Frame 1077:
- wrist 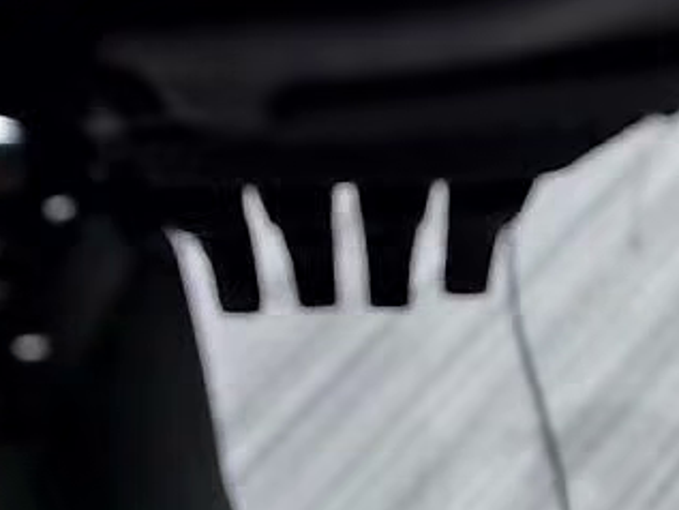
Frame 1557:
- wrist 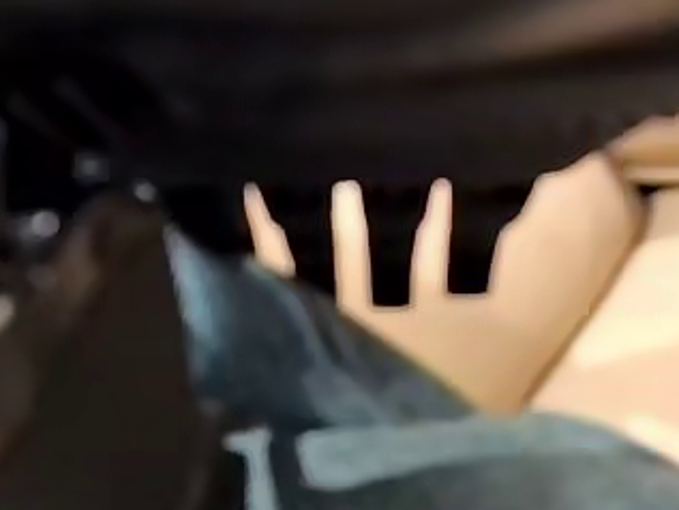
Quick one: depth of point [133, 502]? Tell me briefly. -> Point [133, 502] sits about 8.8 centimeters away.
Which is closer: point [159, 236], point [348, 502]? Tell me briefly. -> Point [159, 236] is the nearer one.
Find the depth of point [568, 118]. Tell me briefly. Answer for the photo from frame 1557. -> Depth: 6.6 centimeters.
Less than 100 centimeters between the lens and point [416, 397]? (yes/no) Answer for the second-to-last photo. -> Yes.
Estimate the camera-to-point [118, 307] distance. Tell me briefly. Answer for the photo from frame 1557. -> Maybe 8.1 centimeters.
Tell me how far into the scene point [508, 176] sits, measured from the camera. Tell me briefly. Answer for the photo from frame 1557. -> 7.8 centimeters, roughly.
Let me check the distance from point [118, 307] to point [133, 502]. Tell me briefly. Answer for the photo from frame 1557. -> Best guess: 2.8 centimeters.
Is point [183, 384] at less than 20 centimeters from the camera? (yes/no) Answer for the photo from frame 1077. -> Yes.
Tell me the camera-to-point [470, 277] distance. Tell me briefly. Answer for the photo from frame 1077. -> Approximately 13.3 centimeters.
